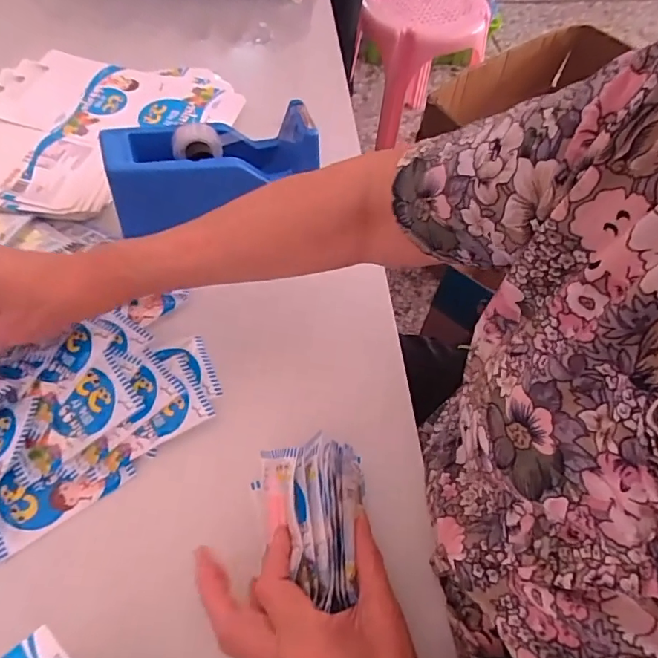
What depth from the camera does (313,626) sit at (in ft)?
0.90

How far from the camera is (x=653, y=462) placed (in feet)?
0.59

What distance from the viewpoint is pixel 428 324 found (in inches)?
32.65

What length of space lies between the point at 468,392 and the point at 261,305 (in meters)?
0.21

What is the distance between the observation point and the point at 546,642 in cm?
22.8

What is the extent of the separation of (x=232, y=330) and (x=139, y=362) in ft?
0.30

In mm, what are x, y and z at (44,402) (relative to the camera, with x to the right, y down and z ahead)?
(-219, 57, 378)

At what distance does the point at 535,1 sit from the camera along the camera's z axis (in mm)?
2123

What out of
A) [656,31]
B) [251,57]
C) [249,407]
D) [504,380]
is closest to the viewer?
[504,380]

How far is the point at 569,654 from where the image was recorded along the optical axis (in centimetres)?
21.8

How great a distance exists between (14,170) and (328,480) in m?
0.46

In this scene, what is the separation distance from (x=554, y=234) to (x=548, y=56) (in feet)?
3.87

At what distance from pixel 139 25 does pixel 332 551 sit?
2.527ft

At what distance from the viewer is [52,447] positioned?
1.216 feet

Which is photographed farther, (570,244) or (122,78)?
(122,78)

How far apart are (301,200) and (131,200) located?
0.19 meters

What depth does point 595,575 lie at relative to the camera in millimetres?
214

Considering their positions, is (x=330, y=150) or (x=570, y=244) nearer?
(x=570, y=244)

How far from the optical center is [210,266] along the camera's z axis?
367 millimetres

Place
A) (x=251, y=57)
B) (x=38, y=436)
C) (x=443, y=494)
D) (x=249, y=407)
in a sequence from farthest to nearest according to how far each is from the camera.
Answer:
(x=251, y=57) → (x=249, y=407) → (x=38, y=436) → (x=443, y=494)

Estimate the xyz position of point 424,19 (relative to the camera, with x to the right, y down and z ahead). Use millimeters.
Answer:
(230, -744, 1177)

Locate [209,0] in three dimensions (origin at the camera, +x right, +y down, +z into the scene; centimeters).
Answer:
(-18.7, -51.5, 76.7)
